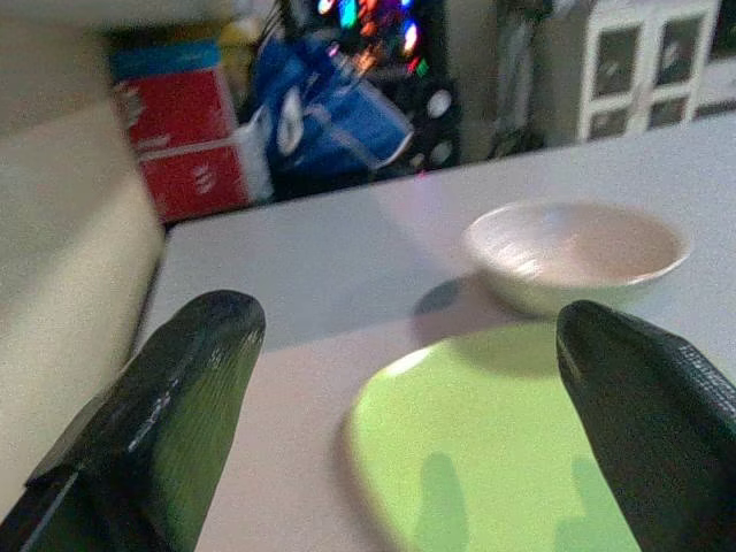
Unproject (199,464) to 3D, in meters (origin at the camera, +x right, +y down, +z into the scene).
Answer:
(-0.026, 0.029, 0.072)

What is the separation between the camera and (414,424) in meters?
0.286

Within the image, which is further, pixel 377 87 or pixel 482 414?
pixel 377 87

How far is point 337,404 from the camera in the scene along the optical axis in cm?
31.8

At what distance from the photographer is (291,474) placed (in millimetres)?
272

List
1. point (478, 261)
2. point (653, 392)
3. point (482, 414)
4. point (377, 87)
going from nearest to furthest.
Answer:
point (653, 392)
point (482, 414)
point (478, 261)
point (377, 87)

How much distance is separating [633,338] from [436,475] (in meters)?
0.202

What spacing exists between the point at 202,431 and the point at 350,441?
23.0 centimetres

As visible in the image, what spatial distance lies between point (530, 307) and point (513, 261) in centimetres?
8.0

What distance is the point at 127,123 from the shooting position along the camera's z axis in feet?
2.226

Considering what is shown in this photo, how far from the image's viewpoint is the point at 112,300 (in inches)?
18.68

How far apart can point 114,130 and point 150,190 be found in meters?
0.109

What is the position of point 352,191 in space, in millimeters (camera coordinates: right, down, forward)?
(-32, -131, 744)

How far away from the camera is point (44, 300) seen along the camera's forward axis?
345 mm

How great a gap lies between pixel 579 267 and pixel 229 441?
0.385 metres

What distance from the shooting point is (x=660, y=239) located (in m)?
0.358

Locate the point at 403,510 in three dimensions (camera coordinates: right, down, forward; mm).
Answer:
(15, 118, 235)

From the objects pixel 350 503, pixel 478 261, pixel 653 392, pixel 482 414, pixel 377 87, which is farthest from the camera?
pixel 377 87

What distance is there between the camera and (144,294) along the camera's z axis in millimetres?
579

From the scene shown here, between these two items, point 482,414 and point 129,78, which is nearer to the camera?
point 482,414

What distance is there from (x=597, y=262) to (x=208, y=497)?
15.51 inches

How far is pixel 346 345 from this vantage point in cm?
37.7
